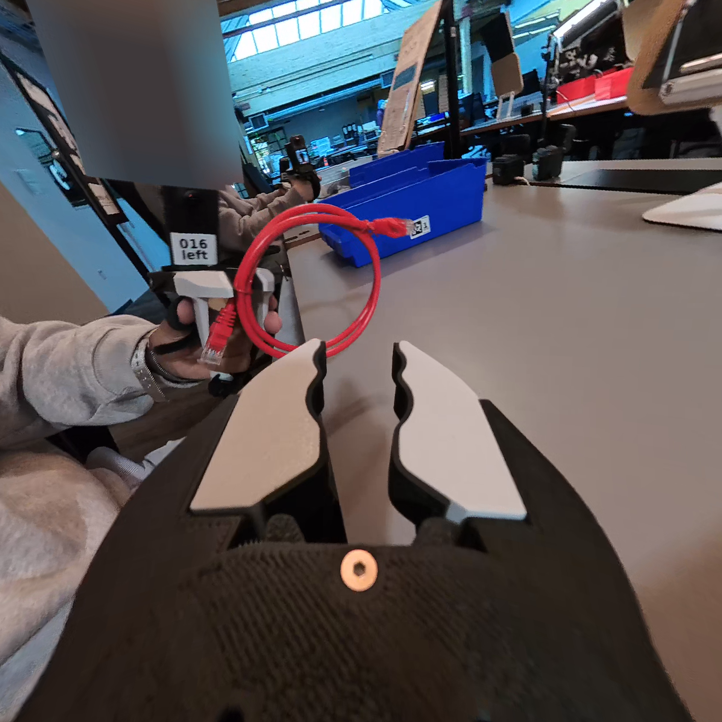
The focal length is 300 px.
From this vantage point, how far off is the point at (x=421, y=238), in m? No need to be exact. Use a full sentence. Looking through the camera, the point at (x=421, y=238) is about 0.57 m away.
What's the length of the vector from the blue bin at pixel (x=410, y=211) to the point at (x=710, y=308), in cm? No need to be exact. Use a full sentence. From the blue bin at pixel (x=410, y=211) to the point at (x=710, y=308) it is 41 cm.
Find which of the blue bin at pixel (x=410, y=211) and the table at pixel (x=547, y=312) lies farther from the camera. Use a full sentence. Comparing the blue bin at pixel (x=410, y=211) with the table at pixel (x=547, y=312), the object at greater depth is the blue bin.
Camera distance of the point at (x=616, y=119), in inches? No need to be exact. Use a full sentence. Relative to the camera, the point at (x=616, y=119) sits at a depth of 67 in.
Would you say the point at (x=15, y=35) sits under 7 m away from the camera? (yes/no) yes
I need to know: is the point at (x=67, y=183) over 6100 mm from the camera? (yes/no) no
